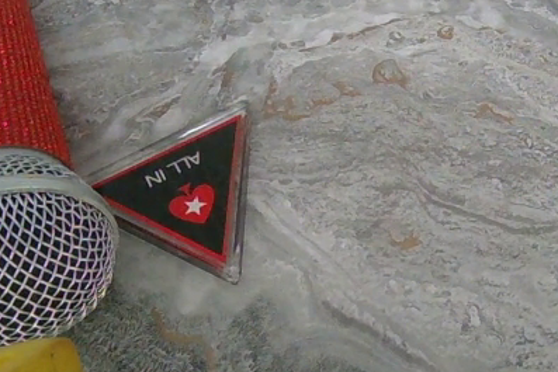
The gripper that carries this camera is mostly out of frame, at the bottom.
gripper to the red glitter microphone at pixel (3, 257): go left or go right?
Left.
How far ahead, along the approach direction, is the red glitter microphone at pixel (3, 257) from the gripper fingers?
Approx. 4.0 cm.
